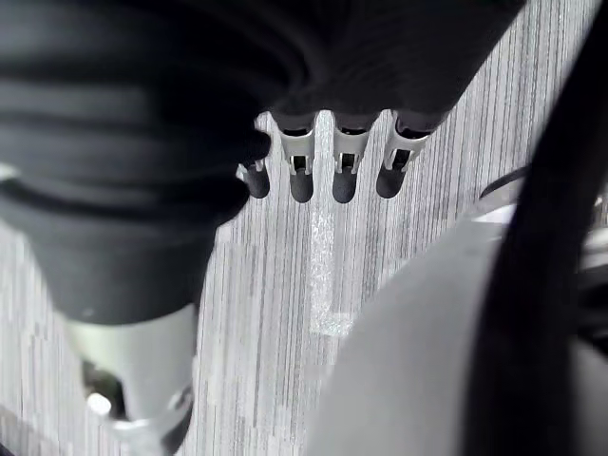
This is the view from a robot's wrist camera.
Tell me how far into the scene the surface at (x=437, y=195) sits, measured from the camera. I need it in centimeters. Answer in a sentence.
The surface at (x=437, y=195) sits 52.2 cm from the camera.
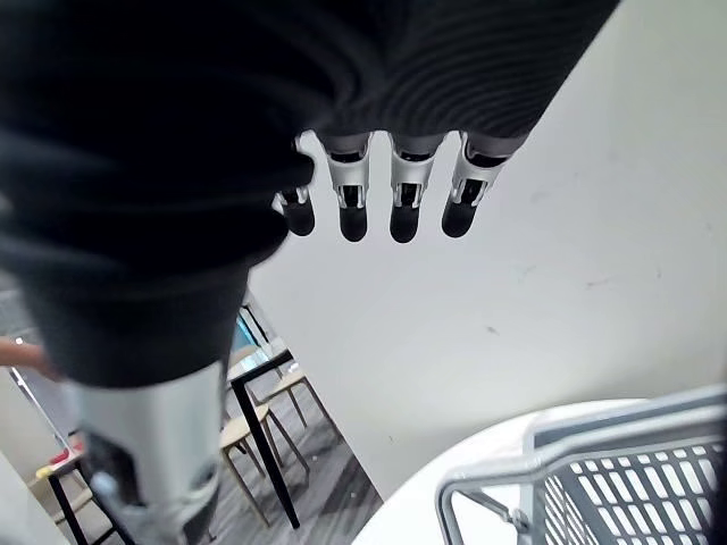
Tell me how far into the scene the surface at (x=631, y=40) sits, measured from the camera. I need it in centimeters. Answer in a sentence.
The surface at (x=631, y=40) sits 40.2 cm from the camera.
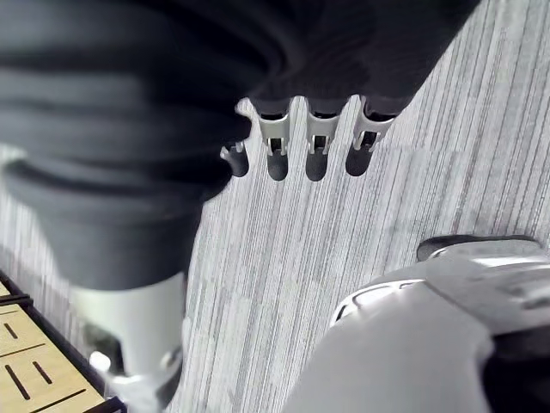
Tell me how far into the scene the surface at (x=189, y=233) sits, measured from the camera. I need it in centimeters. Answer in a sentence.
The surface at (x=189, y=233) sits 6.6 cm from the camera.
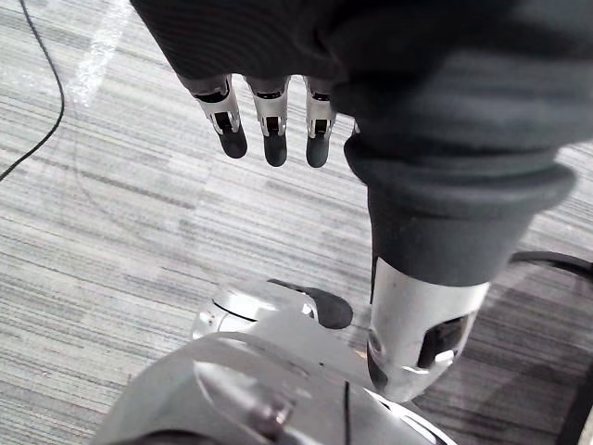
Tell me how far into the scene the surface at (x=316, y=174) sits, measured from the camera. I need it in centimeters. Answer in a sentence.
The surface at (x=316, y=174) sits 58.0 cm from the camera.
